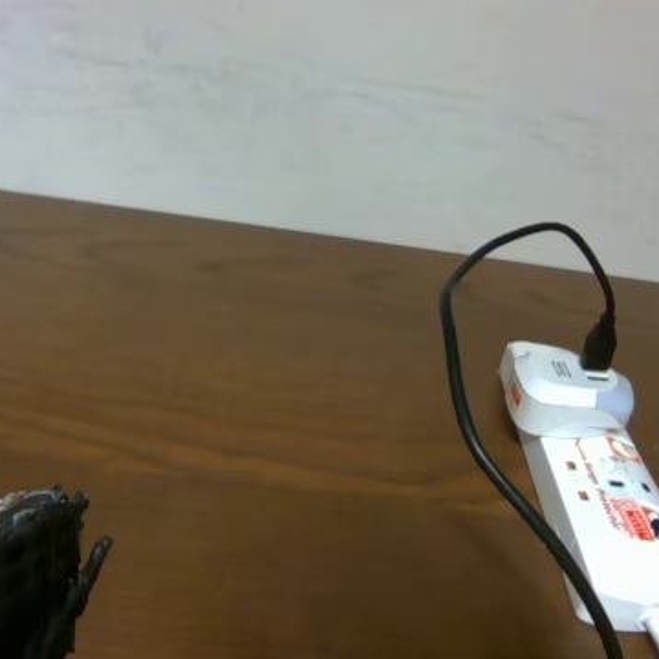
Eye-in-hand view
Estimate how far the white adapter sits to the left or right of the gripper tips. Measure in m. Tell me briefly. Something like 0.116 m to the right.
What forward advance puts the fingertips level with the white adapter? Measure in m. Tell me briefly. 0.215 m or so.
